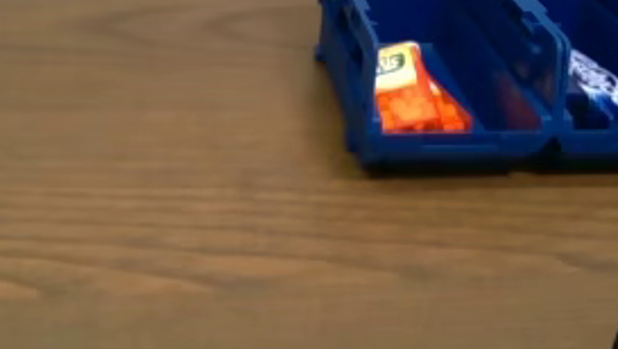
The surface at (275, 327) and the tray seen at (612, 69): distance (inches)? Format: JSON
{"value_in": 11.4}
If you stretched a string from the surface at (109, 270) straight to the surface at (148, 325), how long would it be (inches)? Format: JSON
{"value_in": 1.4}
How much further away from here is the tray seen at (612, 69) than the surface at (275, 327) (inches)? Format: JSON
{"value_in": 6.4}
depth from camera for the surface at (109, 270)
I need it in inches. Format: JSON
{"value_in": 12.7}
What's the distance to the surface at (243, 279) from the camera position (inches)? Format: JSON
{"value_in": 12.9}
